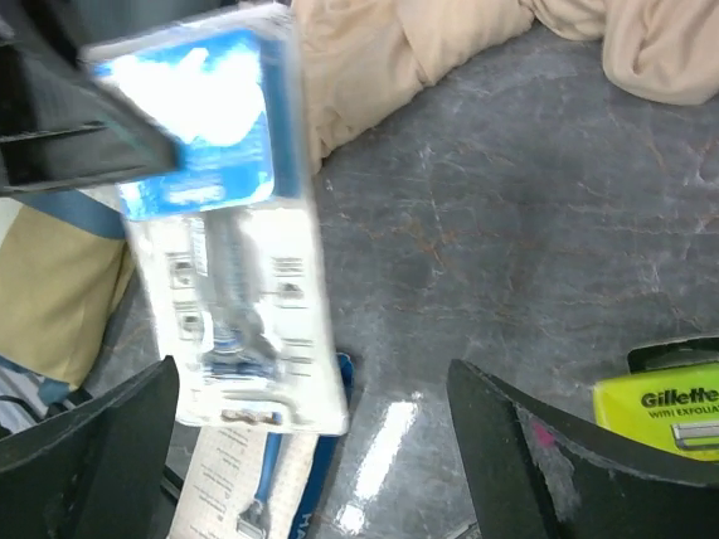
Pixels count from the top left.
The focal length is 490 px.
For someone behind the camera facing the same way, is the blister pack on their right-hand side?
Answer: No
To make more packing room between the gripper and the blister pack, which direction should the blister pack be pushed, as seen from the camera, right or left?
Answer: Left
